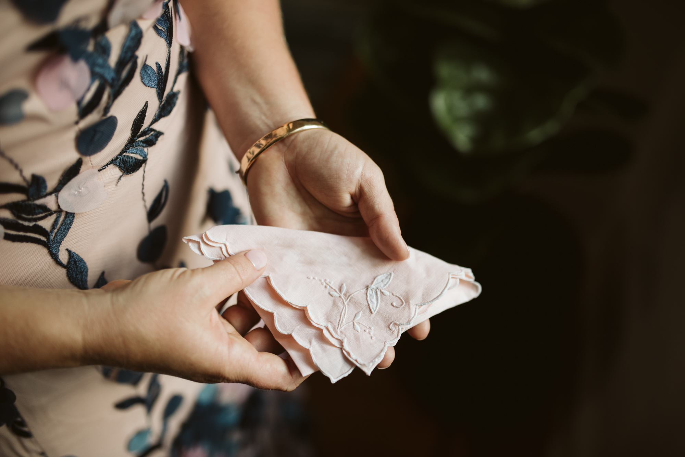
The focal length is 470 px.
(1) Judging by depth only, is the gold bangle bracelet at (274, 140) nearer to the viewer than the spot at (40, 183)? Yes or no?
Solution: no
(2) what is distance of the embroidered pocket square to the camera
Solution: 28.2 cm
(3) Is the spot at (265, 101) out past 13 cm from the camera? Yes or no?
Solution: yes
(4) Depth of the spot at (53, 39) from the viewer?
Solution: 19.7 cm
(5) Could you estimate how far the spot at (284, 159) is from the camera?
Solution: 31.2 cm
